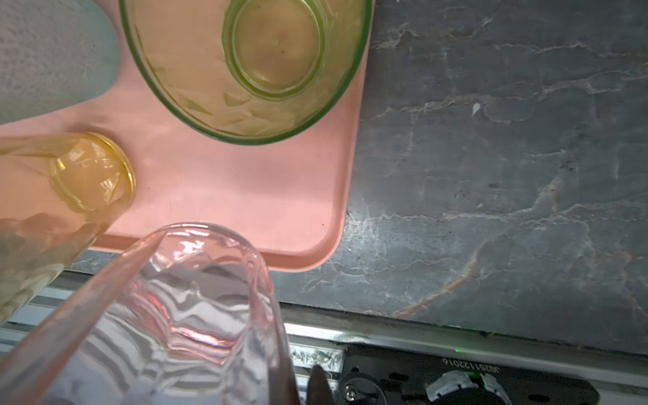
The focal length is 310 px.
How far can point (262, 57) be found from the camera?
0.610 ft

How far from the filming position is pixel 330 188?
0.214 meters

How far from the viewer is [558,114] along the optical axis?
20.5 centimetres

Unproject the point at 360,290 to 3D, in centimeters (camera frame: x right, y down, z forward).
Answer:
(2.6, 6.3, 24.4)

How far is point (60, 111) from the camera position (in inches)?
7.68

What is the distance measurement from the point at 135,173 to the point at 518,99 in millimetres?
254

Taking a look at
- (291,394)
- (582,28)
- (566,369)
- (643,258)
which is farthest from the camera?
(566,369)

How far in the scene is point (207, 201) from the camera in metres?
0.216

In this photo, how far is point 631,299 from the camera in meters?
0.247

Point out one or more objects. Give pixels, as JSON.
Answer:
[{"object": "pink glass", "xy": [170, 355]}]

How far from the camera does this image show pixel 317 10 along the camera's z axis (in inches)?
7.10

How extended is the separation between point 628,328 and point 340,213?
23.4 centimetres

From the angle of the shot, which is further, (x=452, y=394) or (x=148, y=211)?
(x=452, y=394)

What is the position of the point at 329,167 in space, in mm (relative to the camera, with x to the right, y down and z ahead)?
(2, -21, 209)

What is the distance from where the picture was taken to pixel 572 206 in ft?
0.737

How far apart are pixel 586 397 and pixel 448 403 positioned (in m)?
0.110

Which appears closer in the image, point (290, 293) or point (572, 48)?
point (572, 48)

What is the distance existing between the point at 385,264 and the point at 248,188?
0.371 feet
